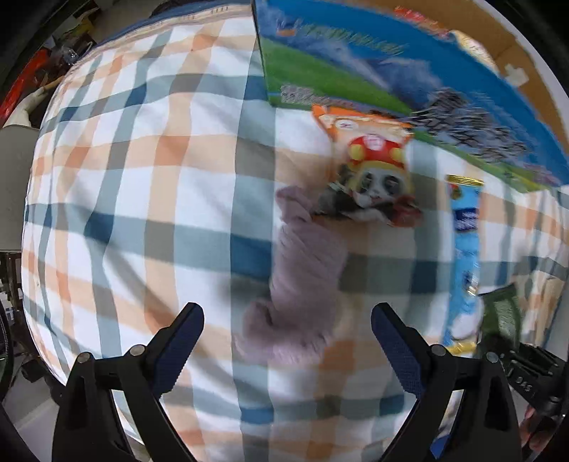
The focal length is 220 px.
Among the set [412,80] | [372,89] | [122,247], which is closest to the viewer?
[412,80]

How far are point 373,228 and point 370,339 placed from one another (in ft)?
0.30

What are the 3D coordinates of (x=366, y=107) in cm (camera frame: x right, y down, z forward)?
(6.1, -10.4, 13.7)

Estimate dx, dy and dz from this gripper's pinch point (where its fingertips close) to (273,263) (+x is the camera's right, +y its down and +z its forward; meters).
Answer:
(-0.010, -0.020, 0.021)

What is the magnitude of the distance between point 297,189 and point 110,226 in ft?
0.53

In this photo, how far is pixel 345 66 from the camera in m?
0.10

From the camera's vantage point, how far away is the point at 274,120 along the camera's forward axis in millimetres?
151

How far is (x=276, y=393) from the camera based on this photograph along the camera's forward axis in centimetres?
15.0

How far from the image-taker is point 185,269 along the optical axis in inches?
5.80

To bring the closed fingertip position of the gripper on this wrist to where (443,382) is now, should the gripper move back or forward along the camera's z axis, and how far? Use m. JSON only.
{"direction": "back", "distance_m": 0.086}

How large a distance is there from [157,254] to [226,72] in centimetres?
17.0

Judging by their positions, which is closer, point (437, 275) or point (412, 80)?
point (412, 80)

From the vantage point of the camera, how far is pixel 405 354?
2.64 inches

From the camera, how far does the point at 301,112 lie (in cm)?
15.1

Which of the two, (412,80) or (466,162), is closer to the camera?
(412,80)

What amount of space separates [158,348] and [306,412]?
0.523ft

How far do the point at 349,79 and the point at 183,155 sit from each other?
0.437 ft

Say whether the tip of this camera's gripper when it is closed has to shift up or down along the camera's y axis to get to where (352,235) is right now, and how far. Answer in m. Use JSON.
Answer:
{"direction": "up", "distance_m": 0.039}

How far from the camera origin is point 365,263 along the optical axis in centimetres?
15.6

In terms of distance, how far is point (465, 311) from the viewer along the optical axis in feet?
0.48

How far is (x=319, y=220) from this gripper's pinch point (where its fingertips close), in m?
0.06

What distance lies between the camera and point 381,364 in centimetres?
16.0

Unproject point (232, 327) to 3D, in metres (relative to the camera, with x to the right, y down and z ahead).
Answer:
(-0.041, 0.063, 0.150)

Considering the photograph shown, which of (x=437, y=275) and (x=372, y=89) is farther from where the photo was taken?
(x=437, y=275)

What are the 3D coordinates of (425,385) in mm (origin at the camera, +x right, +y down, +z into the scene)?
(46, 48, 50)

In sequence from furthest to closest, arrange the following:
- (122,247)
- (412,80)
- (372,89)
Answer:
(122,247), (372,89), (412,80)

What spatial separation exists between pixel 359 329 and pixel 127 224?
20.9 cm
